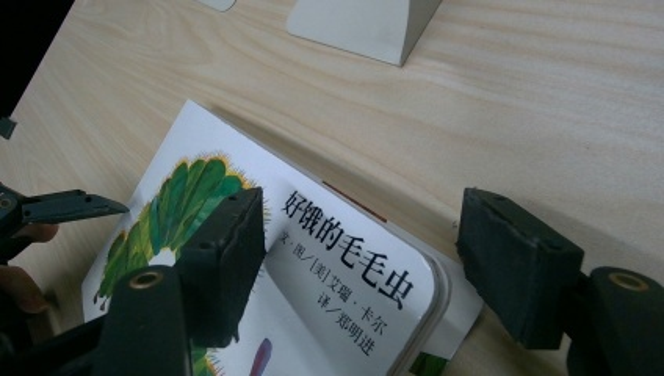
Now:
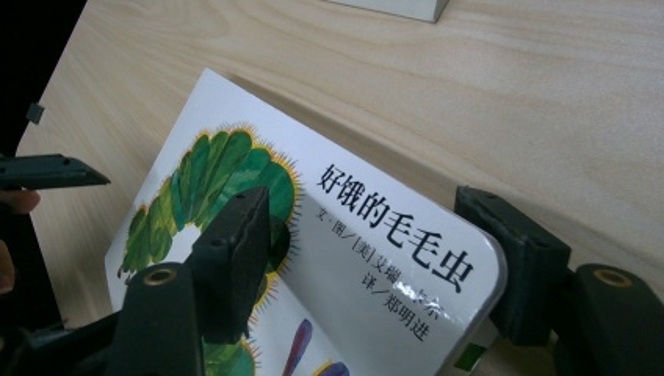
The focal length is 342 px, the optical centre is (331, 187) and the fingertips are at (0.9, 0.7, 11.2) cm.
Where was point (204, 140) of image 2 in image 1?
[183, 167]
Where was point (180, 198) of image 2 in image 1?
[158, 223]
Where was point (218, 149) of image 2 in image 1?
[195, 176]
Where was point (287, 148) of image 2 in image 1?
[256, 175]
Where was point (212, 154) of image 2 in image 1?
[189, 181]
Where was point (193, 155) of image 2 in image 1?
[172, 182]
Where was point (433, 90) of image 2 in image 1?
[399, 126]
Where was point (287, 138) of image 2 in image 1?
[257, 166]
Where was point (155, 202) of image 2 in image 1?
[135, 228]
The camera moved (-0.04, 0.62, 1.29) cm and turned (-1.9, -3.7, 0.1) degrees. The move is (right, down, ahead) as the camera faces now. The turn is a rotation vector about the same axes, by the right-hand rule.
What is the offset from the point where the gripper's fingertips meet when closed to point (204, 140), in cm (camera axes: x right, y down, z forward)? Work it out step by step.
Same point in image 1: (183, 167)
Lens distortion: small, but there's too little parallax to triangulate reliably
Estimated depth ≈ 16.8 cm
Right of the camera = (x - centre x) * depth / focal length = (204 - 331) * 16.8 / 342 = -6.2 cm
Down from the camera = (y - centre y) * depth / focal length = (140 - 187) * 16.8 / 342 = -2.3 cm
From the fingertips = (right, down, depth) - fingertips = (-6.2, -2.3, 16.8) - (0.9, 0.7, 11.2) = (-7.1, -3.0, 5.6) cm
If I closed now, would that point be between the fingertips? no
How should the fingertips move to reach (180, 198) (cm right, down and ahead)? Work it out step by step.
Same point in image 1: (158, 223)
Lens distortion: small, but there's too little parallax to triangulate reliably
Estimated depth ≈ 16.8 cm
Right of the camera = (x - centre x) * depth / focal length = (180 - 331) * 16.8 / 342 = -7.4 cm
Down from the camera = (y - centre y) * depth / focal length = (198 - 187) * 16.8 / 342 = 0.5 cm
From the fingertips = (right, down, depth) - fingertips = (-7.4, 0.5, 16.8) - (0.9, 0.7, 11.2) = (-8.3, -0.2, 5.6) cm
If I closed now, would that point be between the fingertips? no
